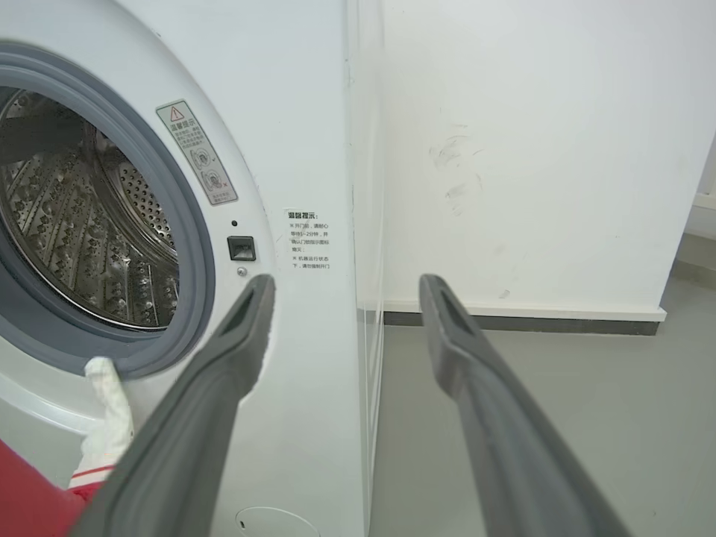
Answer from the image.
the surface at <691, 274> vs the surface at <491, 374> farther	surface at <691, 274>
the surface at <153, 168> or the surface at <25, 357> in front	surface at <153, 168>
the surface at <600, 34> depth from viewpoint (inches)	27.4
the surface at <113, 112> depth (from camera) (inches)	10.8
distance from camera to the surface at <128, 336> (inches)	18.1
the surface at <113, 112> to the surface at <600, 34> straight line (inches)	33.1
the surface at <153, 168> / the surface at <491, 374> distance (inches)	11.9
